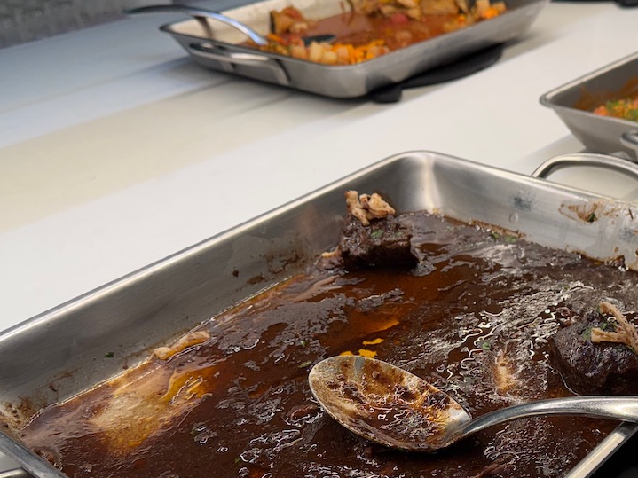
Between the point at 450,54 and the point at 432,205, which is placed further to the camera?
the point at 450,54

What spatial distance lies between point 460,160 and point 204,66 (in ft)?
2.62

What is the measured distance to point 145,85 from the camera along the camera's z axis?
1.66m

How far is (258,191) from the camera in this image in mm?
1207

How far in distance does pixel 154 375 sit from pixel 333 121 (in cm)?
70

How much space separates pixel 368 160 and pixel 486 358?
1.84ft

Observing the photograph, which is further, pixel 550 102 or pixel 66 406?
pixel 550 102

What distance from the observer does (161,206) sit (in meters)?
1.20

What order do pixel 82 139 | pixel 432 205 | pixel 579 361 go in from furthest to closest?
pixel 82 139 > pixel 432 205 > pixel 579 361

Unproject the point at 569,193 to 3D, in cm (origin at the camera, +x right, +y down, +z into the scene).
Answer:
(25, -5, 91)

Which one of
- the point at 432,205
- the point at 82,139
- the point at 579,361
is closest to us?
the point at 579,361

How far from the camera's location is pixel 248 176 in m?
1.25

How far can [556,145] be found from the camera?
1231 millimetres

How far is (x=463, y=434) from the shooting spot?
625mm

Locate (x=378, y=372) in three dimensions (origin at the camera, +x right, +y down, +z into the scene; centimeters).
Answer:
(5, 10, 71)

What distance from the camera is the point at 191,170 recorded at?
4.25ft

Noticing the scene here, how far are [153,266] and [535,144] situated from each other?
1.99 feet

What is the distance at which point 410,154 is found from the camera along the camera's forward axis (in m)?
1.04

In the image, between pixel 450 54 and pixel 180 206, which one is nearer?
pixel 180 206

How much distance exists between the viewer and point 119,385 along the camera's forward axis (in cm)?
80

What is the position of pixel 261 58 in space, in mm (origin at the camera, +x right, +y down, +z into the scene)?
(-85, -278, 1475)

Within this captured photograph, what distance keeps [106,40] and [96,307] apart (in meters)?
1.25

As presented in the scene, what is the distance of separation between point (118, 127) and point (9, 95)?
0.30m
